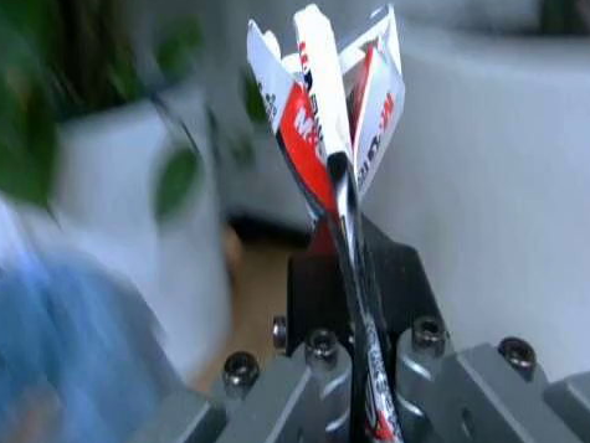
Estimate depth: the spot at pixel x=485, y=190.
27.2 cm.
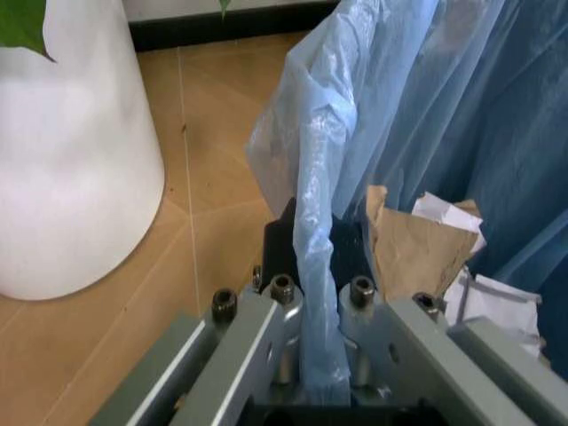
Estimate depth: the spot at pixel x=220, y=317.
8.8 cm.
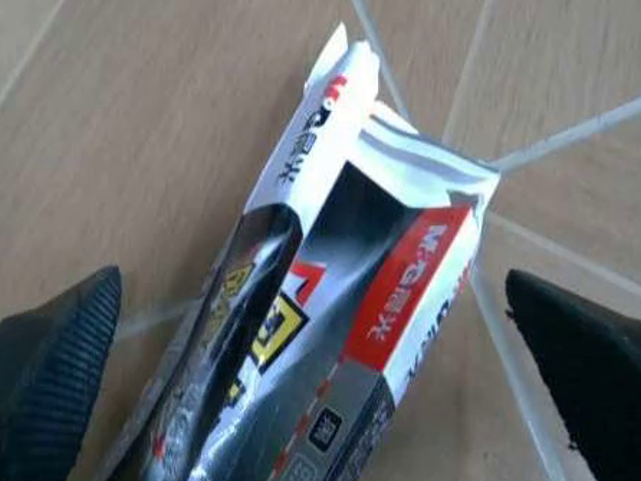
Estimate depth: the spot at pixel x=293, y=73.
17.4 cm.
